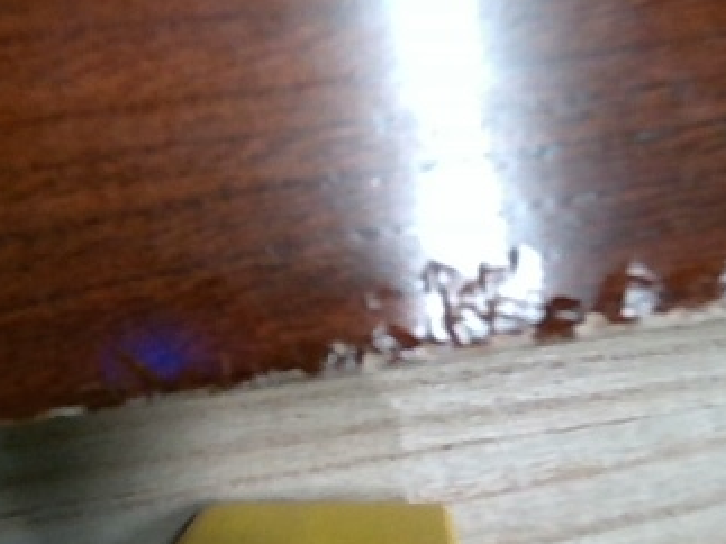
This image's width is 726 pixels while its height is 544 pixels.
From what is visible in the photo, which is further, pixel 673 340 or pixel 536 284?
pixel 673 340

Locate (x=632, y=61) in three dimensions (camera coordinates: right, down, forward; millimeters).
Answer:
(29, -23, 97)

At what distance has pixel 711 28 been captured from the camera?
9.8 cm

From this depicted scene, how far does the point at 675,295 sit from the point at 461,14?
1.51 inches

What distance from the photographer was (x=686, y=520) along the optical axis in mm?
190

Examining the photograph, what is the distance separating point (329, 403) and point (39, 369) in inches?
3.84

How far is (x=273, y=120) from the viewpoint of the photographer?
0.09m

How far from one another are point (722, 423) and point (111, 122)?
156 millimetres

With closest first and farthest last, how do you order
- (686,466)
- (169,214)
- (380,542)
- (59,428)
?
(169,214) < (380,542) < (59,428) < (686,466)

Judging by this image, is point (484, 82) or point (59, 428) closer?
point (484, 82)

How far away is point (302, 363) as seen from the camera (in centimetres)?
9.0

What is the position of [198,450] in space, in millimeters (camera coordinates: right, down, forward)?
(-33, 36, 174)

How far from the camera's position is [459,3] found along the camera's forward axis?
0.09 metres

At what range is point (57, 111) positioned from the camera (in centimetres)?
8.7

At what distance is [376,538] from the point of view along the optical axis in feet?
0.49

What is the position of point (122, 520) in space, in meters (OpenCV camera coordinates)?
(-0.048, 0.050, 0.171)

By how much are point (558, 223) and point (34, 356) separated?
5.6cm

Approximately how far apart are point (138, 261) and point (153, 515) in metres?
0.10

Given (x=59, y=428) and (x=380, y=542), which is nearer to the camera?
(x=380, y=542)

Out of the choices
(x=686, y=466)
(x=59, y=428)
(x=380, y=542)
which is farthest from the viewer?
(x=686, y=466)

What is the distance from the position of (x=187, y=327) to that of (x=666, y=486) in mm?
140

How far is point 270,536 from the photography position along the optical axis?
152 mm

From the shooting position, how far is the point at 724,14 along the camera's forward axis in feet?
0.32
